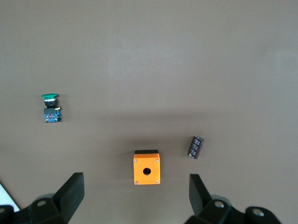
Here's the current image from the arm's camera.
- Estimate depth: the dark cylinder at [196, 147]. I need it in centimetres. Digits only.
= 53
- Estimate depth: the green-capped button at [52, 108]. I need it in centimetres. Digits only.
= 49
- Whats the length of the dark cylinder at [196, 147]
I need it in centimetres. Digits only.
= 7
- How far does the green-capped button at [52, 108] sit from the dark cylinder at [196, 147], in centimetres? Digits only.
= 42
